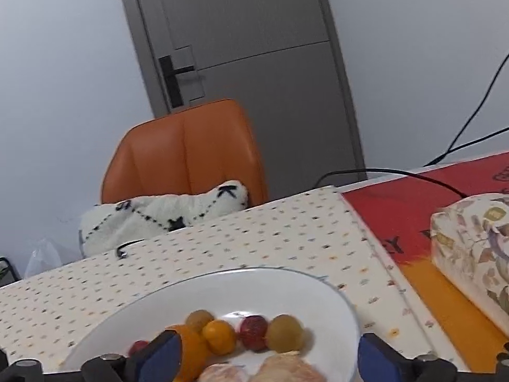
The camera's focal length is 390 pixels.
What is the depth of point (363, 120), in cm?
162.3
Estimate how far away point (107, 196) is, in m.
0.963
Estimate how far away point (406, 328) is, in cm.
24.4
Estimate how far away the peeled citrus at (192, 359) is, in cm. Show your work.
Physical size ~ 3.7 cm
Edges: (186, 325), (196, 379)
Size in pixels = sqrt((196 - 186)**2 + (379 - 325)**2) = 55 px
Depth = focal length * physical size / size in pixels = 390 * 3.7 / 55 = 26.2 cm
